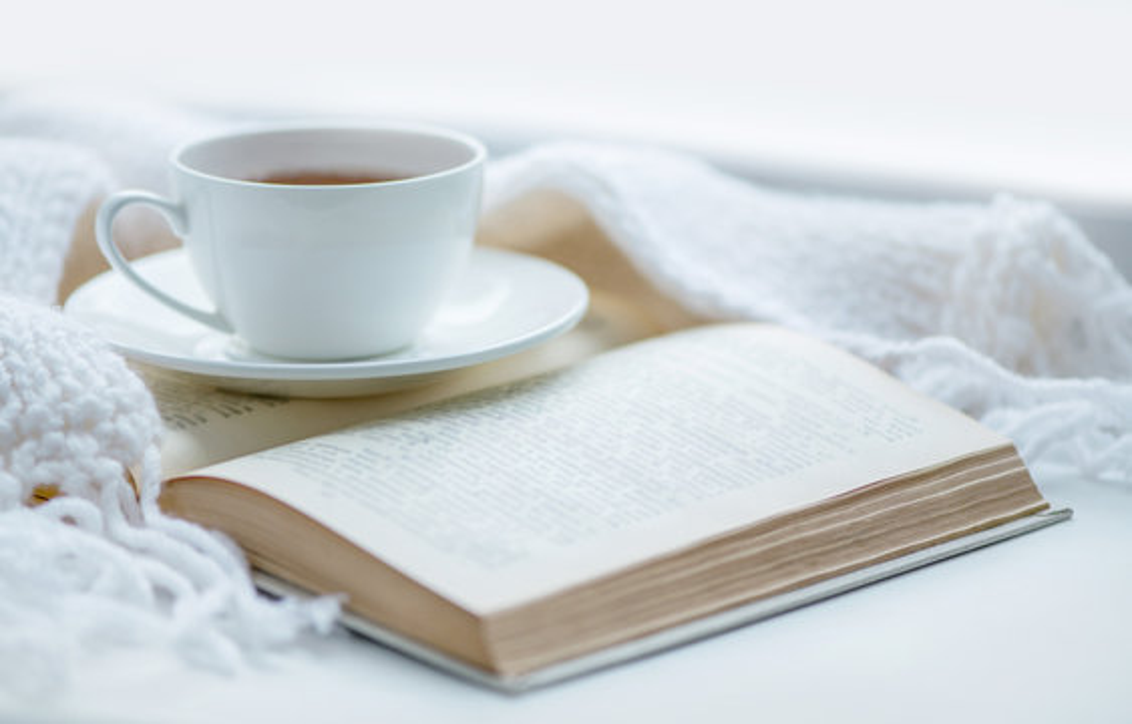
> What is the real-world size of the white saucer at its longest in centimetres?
15.5 centimeters
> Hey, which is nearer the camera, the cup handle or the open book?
the open book
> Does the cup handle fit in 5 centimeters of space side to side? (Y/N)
Y
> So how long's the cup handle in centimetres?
5.2 centimeters
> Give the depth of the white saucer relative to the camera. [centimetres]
62.6 centimeters
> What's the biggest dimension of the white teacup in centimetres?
10.7 centimeters
